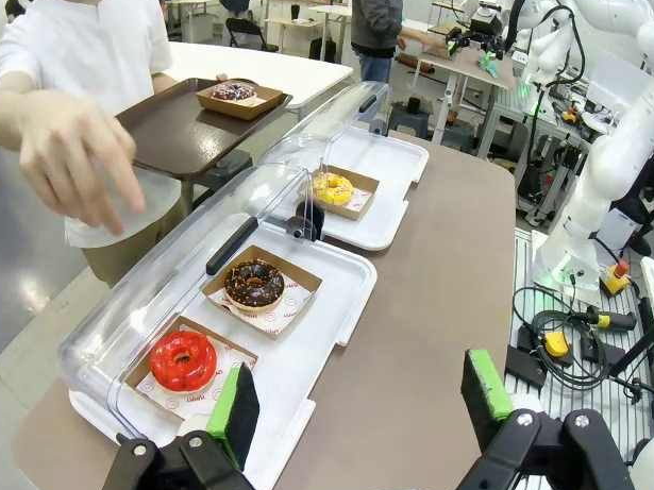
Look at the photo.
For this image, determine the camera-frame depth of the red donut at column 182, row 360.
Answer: 46 cm.
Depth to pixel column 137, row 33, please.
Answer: 55 cm.
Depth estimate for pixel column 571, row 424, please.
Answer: 8 cm.
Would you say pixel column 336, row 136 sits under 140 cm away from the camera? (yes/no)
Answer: Yes.
